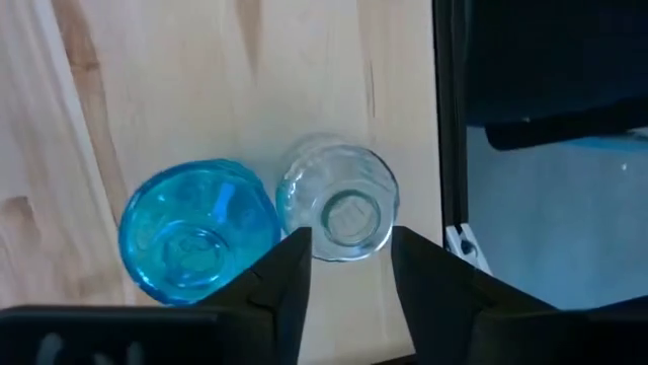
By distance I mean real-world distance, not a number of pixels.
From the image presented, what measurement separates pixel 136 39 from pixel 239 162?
0.094m

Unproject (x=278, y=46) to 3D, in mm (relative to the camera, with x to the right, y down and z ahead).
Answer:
(-30, -88, 207)

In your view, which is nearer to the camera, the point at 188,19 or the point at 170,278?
the point at 170,278

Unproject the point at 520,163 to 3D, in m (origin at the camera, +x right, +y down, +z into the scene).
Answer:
(0.726, -0.081, 1.214)

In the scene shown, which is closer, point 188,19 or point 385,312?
point 188,19

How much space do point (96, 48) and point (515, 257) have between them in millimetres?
1481

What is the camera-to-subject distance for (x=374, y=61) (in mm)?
219

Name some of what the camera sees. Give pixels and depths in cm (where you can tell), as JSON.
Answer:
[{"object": "black frame rail", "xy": [452, 121], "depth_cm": 23.6}, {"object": "clear vase", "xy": [339, 207]}, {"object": "teal vase", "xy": [197, 243], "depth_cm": 13.3}]

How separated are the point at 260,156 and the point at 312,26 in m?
0.089

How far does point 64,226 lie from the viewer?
20.8 cm

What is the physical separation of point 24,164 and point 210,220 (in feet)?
0.487

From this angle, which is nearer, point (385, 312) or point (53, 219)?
point (53, 219)

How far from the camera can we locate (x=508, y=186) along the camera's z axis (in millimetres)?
1226

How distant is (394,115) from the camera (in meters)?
0.229

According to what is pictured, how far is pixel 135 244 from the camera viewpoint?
0.141 metres

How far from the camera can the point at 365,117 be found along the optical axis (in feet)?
0.742

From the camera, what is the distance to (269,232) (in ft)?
0.488

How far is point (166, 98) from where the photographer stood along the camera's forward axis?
20.2 centimetres
